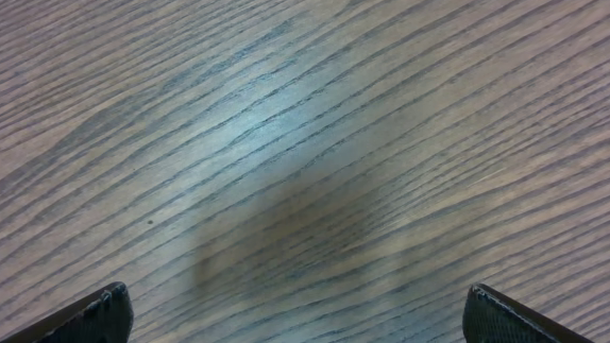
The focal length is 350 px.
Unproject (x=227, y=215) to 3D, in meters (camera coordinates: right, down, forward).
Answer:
(-0.040, 0.023, 0.177)

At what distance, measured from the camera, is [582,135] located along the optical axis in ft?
0.599

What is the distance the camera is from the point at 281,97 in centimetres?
17.8

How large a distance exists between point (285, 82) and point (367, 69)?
1.68 inches

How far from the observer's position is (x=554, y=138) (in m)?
0.182

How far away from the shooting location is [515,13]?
0.596 ft

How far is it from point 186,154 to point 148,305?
8.1 centimetres

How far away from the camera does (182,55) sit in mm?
177

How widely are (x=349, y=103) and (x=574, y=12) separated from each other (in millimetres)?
127

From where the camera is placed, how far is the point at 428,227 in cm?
18.0

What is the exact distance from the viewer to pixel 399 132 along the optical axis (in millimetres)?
180

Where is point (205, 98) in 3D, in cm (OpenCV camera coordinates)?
(-5.1, -3.8, 17.7)

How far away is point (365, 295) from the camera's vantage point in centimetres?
17.9

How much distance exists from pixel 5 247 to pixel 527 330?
22.7 cm

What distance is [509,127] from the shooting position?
181 millimetres

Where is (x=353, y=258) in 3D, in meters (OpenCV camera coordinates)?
(0.025, 0.045, 0.179)

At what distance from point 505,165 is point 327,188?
93 mm

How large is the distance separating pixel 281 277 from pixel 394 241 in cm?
6.2
